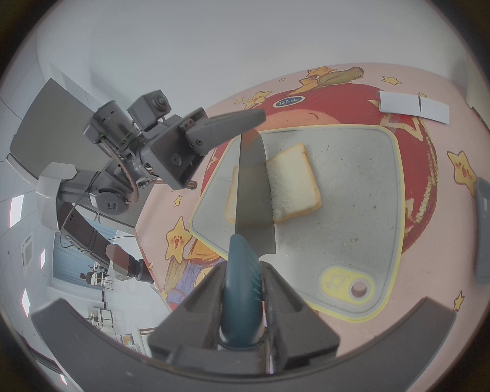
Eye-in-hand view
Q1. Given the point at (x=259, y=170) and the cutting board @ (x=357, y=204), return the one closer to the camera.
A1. the cutting board @ (x=357, y=204)

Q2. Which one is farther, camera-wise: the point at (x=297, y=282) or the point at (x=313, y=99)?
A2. the point at (x=313, y=99)

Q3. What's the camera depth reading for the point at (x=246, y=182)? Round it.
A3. ~0.12 meters

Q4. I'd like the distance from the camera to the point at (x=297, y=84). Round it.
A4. ~0.23 meters

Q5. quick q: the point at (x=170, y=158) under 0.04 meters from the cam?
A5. no

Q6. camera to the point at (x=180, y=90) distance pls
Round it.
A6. ~0.45 meters

